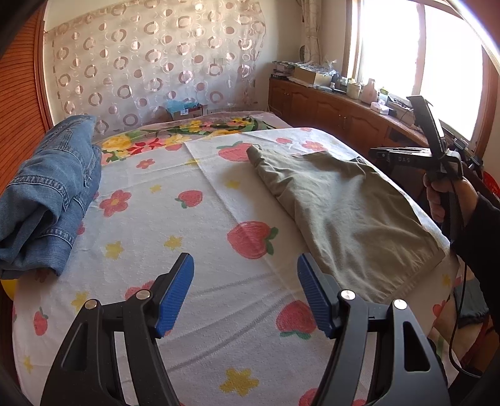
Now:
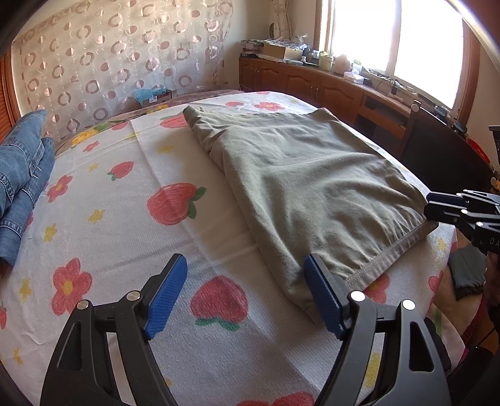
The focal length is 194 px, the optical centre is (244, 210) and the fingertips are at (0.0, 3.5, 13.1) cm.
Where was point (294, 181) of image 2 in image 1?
[345, 228]
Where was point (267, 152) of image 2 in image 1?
[325, 202]
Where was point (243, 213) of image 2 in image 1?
[313, 254]
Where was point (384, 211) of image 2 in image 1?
[404, 253]
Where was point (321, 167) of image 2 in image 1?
[362, 214]
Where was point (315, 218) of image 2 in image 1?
[359, 260]
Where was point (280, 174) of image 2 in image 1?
[335, 222]
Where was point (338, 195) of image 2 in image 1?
[374, 241]
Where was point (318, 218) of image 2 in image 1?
[362, 260]
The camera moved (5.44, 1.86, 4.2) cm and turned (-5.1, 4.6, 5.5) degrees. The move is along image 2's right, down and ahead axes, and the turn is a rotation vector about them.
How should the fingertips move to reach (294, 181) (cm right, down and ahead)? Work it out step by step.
Match in image 1: (345, 228)
Lens distortion: too large to triangulate
Depth by eye ≈ 16.1 cm
Right of the camera ≈ 4.3 cm
Down from the camera ≈ -2.5 cm
From the fingertips = (right, down, depth) − fingertips = (4.3, -2.5, 16.1) − (0.0, 3.5, 13.1) = (4.3, -6.0, 3.0) cm
Between the fingers? no
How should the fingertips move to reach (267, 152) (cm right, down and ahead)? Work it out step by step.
Match in image 1: (325, 202)
Lens distortion: too large to triangulate
Depth by eye ≈ 18.5 cm
Right of the camera ≈ 2.2 cm
Down from the camera ≈ -5.8 cm
From the fingertips = (right, down, depth) − fingertips = (2.2, -5.8, 18.5) − (0.0, 3.5, 13.1) = (2.2, -9.3, 5.4) cm
Between the fingers? no
